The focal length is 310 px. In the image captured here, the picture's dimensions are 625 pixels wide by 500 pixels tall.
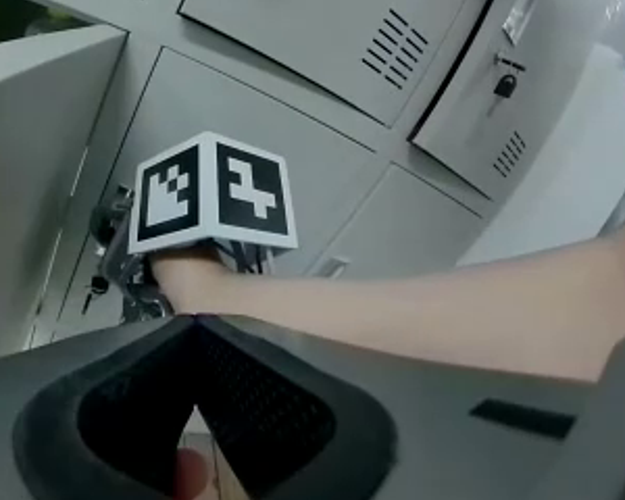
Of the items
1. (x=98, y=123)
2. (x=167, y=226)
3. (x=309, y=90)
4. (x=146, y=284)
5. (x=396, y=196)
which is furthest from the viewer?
(x=396, y=196)

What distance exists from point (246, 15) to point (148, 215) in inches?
7.12

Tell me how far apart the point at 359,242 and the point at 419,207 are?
0.098 meters

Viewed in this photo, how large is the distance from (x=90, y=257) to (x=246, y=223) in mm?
268

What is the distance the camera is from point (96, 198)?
0.890 feet

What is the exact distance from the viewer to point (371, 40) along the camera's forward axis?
27.1 centimetres

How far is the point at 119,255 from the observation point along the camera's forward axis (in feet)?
0.600

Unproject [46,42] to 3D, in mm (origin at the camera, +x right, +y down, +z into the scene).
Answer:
(-102, -81, 76)

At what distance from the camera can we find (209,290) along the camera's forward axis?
0.576ft

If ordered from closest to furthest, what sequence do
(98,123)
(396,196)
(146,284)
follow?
1. (146,284)
2. (98,123)
3. (396,196)

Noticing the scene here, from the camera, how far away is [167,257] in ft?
0.594

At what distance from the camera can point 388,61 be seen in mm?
295

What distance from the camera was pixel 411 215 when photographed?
46.7 cm

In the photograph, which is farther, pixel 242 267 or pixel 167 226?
pixel 242 267

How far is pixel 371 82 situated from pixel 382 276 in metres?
0.316

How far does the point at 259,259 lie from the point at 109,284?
25.0 centimetres

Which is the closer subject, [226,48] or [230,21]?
[230,21]

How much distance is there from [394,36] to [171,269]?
0.973 ft

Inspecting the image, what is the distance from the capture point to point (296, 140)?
31.5cm

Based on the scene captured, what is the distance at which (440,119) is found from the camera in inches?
14.13

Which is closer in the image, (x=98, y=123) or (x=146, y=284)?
(x=146, y=284)

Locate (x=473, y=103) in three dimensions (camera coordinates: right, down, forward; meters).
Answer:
(0.205, -0.160, 0.363)

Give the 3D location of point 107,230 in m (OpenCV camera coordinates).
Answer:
(-0.163, -0.009, 0.221)
